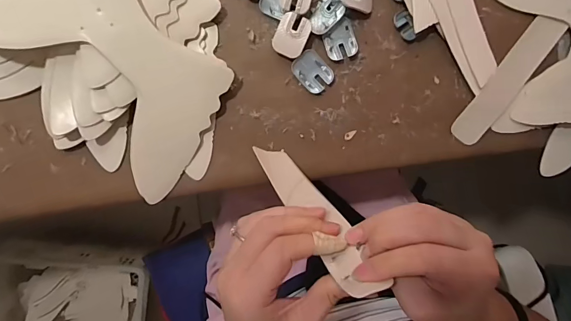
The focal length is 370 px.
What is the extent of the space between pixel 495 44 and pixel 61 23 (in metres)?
0.41

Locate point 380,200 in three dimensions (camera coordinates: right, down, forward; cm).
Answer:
(14.5, 6.1, 56.6)

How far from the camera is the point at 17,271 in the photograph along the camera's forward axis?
92.5 cm

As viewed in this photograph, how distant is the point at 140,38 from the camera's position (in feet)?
1.07

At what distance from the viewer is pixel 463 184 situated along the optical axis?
1161mm

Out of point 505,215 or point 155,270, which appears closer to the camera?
point 155,270

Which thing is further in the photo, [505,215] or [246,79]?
[505,215]

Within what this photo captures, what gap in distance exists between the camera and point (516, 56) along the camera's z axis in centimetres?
37.8

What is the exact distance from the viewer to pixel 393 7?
36.5 cm

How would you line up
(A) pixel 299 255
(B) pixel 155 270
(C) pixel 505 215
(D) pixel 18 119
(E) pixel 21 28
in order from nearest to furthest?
(A) pixel 299 255
(E) pixel 21 28
(D) pixel 18 119
(B) pixel 155 270
(C) pixel 505 215

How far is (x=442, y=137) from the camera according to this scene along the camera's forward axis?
1.257ft

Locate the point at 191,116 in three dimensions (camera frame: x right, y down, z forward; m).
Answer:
(-0.089, -0.042, 0.352)

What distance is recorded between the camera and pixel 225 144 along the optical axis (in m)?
0.37

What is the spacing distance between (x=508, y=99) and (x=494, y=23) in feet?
0.26

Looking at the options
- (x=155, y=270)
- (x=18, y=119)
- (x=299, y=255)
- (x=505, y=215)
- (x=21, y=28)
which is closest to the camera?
(x=299, y=255)

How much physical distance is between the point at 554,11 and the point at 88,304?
1.13 meters

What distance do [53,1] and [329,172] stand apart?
288 millimetres

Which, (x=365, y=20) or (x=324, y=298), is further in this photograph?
(x=365, y=20)

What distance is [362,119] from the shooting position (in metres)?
0.38

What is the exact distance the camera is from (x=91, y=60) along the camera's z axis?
0.33 metres

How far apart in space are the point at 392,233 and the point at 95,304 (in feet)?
3.29

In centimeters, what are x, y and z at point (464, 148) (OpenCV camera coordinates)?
(18.6, -1.2, 38.4)

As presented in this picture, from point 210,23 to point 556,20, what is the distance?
34.7 cm
